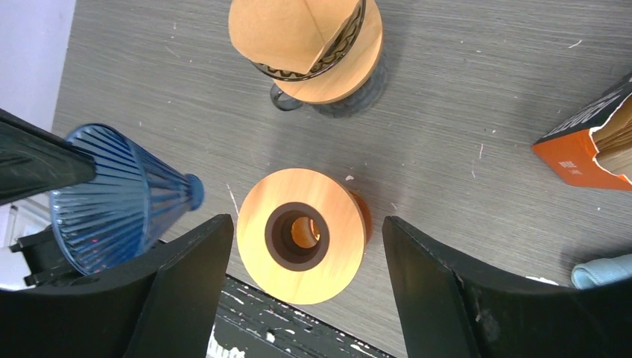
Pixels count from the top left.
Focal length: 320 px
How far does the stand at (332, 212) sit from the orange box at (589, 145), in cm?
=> 19
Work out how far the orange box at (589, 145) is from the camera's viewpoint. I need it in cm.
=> 22
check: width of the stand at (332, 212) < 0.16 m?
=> Yep
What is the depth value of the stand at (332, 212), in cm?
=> 27
